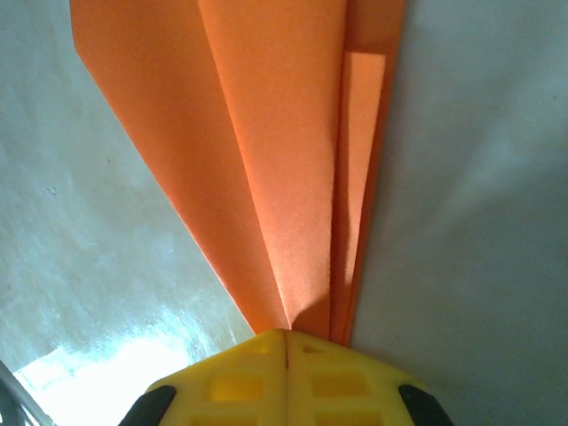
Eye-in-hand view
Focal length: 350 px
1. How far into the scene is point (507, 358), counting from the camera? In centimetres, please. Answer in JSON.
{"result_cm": 6.4}
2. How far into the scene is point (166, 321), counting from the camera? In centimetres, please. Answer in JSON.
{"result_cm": 12.4}
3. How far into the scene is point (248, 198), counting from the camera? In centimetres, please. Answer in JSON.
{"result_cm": 8.2}
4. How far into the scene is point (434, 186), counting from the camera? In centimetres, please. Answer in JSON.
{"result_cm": 6.3}
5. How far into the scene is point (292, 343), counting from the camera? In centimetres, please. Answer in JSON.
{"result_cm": 8.1}
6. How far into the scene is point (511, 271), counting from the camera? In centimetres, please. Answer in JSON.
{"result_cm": 6.0}
